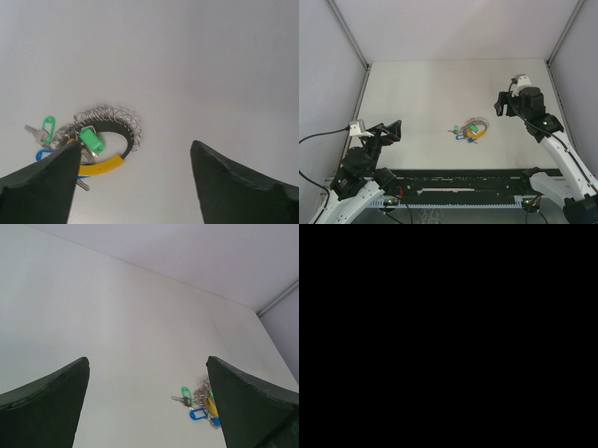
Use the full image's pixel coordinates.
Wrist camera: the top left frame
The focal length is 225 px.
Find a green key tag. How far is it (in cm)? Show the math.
Location: (92, 140)
Edges: (82, 128), (101, 152)
Size in the image = √((101 − 82)² + (152 − 128)²) = 31 px
True size ≈ 5.1 cm
Depth = focal length × true size / size in the image = 225 × 5.1 / 31 = 37.0 cm
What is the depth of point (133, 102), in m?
0.384
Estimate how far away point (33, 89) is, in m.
0.415
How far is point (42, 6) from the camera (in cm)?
44.7
